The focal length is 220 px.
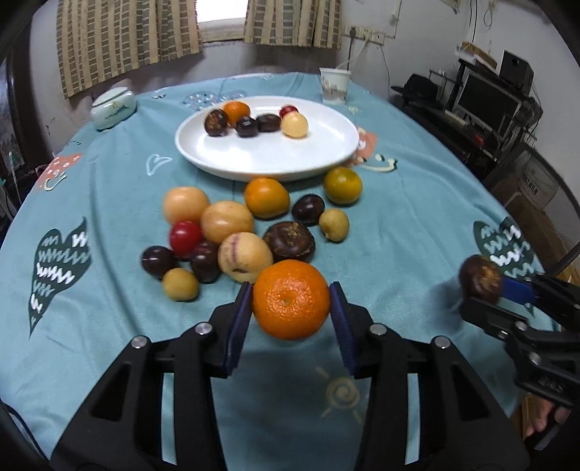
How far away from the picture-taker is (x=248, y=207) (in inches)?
7.91

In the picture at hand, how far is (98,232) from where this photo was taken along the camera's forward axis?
0.185 m

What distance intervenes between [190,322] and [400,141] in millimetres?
384

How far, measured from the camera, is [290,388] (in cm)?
11.8

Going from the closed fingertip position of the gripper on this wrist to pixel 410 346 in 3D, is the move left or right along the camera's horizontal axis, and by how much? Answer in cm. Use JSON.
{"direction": "right", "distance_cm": 4.8}

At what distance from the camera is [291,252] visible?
0.169m

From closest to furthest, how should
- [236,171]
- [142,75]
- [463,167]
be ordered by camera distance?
[236,171] → [463,167] → [142,75]

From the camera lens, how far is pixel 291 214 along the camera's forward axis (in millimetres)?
208

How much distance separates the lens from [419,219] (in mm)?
224

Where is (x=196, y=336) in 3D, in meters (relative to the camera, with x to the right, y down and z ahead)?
(-0.035, 0.040, 0.072)

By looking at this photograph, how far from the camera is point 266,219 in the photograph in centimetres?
21.2

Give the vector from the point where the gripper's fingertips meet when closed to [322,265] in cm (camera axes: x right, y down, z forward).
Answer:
(2.8, -0.5, 5.4)

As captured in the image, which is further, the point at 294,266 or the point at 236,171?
the point at 236,171

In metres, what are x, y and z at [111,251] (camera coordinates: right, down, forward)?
(-0.182, 0.022, 0.173)

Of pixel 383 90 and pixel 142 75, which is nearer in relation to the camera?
pixel 142 75

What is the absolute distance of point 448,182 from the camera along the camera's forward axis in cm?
26.2

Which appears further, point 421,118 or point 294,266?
point 421,118

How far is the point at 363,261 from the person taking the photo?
0.615 ft

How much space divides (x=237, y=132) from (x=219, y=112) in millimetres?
46

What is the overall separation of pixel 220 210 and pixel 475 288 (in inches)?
7.84

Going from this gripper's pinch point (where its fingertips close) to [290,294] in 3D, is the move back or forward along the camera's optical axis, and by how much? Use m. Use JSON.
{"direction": "back", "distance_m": 0.025}

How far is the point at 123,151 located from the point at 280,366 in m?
0.402

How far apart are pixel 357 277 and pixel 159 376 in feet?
0.522

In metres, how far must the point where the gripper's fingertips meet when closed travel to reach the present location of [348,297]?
0.061

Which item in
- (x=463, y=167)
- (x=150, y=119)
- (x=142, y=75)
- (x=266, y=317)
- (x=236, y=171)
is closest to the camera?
(x=266, y=317)

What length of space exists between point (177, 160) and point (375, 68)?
1298mm

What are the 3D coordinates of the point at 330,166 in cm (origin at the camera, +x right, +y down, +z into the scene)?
(4.2, -6.6, 22.6)
